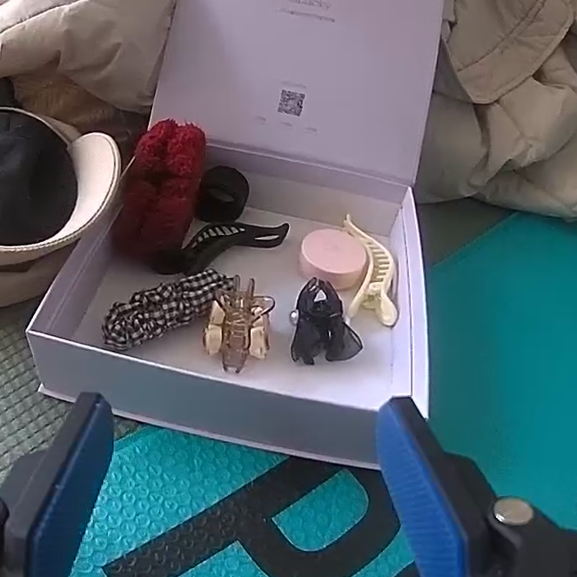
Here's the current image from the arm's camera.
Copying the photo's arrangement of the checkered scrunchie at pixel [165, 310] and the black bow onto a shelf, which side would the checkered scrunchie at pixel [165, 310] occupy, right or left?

left

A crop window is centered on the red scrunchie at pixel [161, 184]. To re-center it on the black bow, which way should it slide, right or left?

right

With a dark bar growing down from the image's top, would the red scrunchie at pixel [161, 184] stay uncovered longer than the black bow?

no

